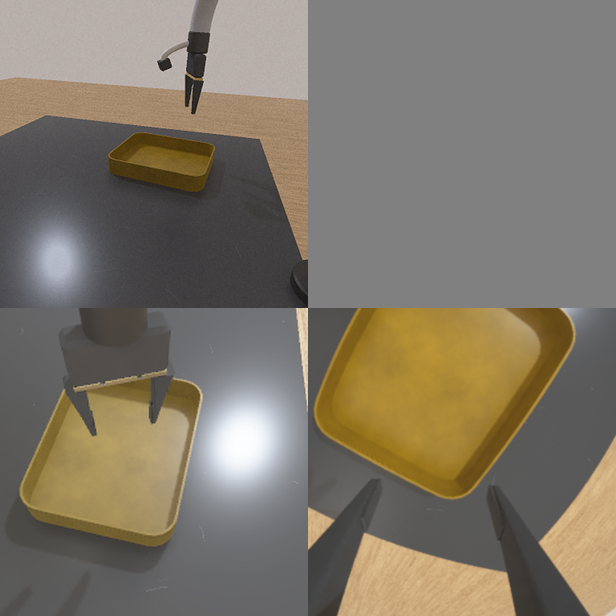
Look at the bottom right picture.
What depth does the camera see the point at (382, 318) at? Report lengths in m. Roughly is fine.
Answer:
Its depth is about 0.21 m.
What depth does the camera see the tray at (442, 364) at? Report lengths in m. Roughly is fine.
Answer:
Its depth is about 0.24 m.
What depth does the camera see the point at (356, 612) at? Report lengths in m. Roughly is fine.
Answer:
Its depth is about 1.84 m.
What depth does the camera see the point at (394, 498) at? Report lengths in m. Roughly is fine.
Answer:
Its depth is about 0.32 m.
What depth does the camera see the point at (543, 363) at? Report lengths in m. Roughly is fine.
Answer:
Its depth is about 0.25 m.
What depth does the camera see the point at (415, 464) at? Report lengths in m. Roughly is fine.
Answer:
Its depth is about 0.30 m.
